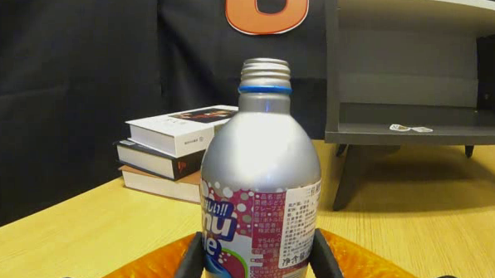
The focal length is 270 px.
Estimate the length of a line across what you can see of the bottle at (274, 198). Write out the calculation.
True size: about 5.0 cm
Endpoints: (204, 200), (319, 197)
Size in the image = sqrt((319 - 204)^2 + (200 - 197)^2) = 115 px
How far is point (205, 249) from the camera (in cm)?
11.6
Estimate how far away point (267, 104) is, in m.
0.117
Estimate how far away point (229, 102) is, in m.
0.848
